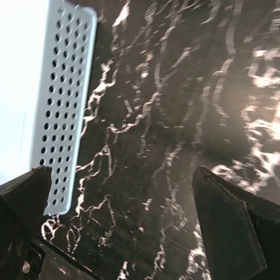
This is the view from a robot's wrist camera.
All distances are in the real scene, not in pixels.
[request] Distance from the spot at pixel column 271, row 181 to the spot at pixel column 88, row 226?
[reply] 9.6 inches
[request] Could you work out the distance between the spot at pixel column 194, row 13 and the spot at pixel column 47, row 165?
[reply] 10.0 inches
[request] Am I right that the spot at pixel column 118, row 224 is closer to the camera than the spot at pixel column 271, row 181, or not? Reply YES or NO.
[reply] NO
[request] i need the depth for the spot at pixel column 75, row 164
[reply] 14.2 inches
[request] Find the depth of the spot at pixel column 194, row 13.
[reply] 11.7 inches
[request] How much distance separates the camera from the spot at pixel column 227, row 116?
[reply] 11.3 inches
